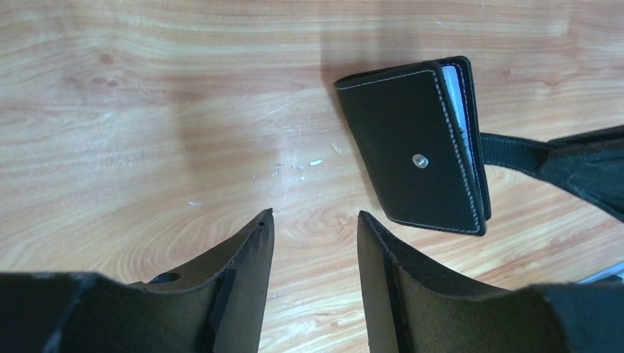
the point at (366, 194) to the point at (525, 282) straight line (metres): 0.25
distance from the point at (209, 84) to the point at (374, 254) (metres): 0.13
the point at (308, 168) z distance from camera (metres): 0.21
